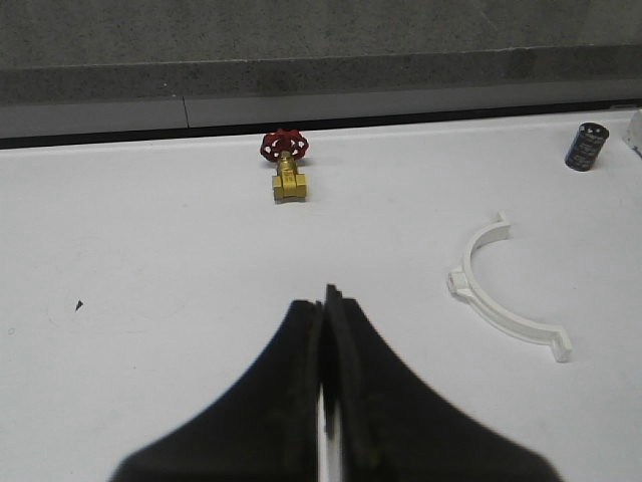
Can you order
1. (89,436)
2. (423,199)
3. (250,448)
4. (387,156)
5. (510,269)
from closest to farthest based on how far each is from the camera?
(250,448)
(89,436)
(510,269)
(423,199)
(387,156)

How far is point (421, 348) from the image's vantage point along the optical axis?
393mm

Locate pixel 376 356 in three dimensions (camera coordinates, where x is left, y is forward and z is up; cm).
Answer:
(-1.0, 9.2, -2.6)

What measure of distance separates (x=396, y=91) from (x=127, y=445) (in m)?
0.45

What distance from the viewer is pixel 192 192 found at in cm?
51.7

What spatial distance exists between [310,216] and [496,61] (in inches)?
11.36

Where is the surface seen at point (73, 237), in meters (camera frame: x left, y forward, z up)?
(0.234, 0.467, -0.018)

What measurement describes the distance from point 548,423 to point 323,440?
18.5cm

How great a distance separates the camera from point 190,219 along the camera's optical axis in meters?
0.49

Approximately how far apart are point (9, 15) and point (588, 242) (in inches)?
26.07

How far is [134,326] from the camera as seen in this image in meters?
0.40

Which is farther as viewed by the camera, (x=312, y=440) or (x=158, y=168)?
(x=158, y=168)

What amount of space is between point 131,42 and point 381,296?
38.1 centimetres

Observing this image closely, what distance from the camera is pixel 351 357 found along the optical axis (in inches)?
3.58

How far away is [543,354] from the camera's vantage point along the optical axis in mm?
391

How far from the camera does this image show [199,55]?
52.5cm

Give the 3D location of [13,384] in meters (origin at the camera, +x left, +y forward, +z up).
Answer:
(0.226, 0.364, -0.121)

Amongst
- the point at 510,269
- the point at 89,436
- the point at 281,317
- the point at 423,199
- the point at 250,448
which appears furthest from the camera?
the point at 423,199

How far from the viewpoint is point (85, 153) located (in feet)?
1.83

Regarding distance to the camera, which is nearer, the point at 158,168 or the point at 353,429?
the point at 353,429

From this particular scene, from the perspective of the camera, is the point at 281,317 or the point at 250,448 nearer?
the point at 250,448

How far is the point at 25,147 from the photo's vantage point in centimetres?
56.2

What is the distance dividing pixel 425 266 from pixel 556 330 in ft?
0.39
